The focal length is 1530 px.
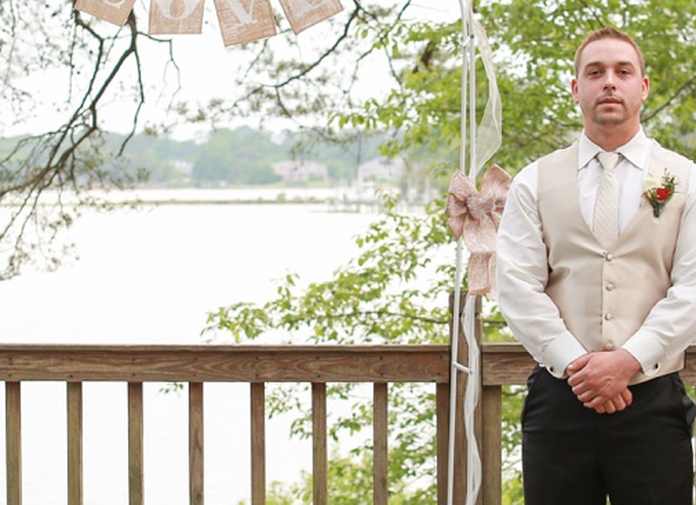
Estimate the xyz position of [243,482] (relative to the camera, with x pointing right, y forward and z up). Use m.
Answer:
(-1.50, 22.12, -3.31)

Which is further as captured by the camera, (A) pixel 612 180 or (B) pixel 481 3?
(B) pixel 481 3

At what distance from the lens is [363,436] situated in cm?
1643

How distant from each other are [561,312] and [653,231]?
0.91 feet

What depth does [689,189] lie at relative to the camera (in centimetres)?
339

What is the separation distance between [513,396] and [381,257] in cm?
135

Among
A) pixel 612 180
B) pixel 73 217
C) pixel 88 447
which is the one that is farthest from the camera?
pixel 88 447

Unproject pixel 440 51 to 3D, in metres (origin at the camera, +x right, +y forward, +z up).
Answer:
(0.64, 10.62, 1.38)

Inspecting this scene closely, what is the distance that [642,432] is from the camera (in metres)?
3.31

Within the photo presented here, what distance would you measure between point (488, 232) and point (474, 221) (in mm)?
48

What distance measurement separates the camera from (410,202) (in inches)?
445

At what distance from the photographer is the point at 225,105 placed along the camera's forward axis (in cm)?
1035

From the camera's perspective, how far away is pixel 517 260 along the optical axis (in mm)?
3464

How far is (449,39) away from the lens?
10.0 metres

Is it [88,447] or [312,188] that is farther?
[88,447]

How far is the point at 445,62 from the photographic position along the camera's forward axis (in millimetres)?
10659

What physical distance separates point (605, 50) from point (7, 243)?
7.17 meters

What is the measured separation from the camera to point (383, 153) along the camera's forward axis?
399 inches

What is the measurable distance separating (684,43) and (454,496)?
6533 millimetres

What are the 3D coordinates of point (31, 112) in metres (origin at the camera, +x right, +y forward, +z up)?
(-2.02, 9.97, 0.89)

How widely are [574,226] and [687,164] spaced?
298 millimetres

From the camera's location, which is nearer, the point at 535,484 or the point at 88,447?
the point at 535,484

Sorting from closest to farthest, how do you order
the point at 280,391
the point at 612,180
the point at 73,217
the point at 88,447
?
1. the point at 612,180
2. the point at 73,217
3. the point at 280,391
4. the point at 88,447
